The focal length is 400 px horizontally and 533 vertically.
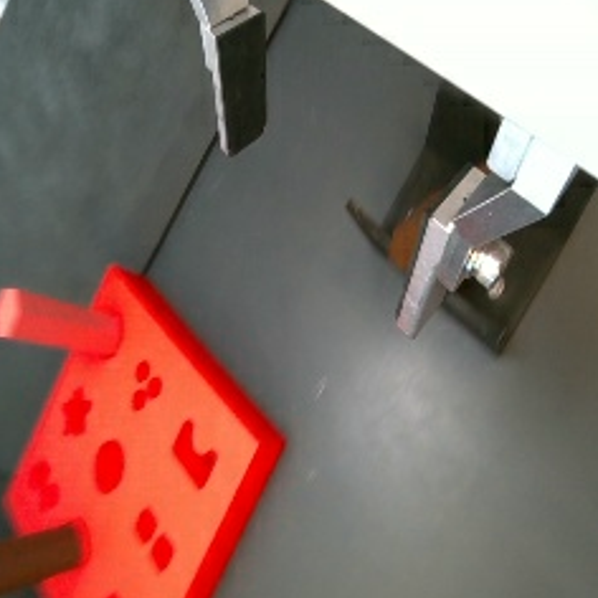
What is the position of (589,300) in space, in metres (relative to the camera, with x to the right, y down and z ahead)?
(0.201, 0.001, 0.275)

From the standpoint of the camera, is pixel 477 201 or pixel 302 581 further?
pixel 302 581

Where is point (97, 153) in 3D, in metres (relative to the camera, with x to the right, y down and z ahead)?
(-0.214, -0.116, 0.415)

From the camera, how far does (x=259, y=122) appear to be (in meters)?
0.139

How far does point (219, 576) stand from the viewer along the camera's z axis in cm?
35.7

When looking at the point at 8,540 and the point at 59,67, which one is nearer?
the point at 8,540

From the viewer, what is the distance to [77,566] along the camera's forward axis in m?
0.368

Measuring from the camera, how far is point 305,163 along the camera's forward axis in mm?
391

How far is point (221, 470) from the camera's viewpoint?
0.322 metres

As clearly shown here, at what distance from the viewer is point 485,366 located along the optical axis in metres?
0.297

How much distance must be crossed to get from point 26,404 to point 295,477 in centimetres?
33.6

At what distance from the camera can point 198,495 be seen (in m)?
0.328

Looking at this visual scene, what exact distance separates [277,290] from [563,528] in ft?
0.849

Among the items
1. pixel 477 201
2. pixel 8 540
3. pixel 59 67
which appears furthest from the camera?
pixel 59 67

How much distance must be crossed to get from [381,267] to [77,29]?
345 millimetres

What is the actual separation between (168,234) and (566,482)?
40.9 centimetres

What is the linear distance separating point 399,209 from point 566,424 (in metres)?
0.169

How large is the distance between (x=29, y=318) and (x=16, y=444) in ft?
0.747

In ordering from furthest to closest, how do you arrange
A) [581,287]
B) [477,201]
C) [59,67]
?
[59,67], [581,287], [477,201]

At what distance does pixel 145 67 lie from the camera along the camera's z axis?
40.6 cm

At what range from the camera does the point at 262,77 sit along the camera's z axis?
130mm

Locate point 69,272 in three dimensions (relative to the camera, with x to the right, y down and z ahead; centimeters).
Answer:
(-25.6, -2.2, 43.6)

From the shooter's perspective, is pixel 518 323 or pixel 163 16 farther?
pixel 163 16
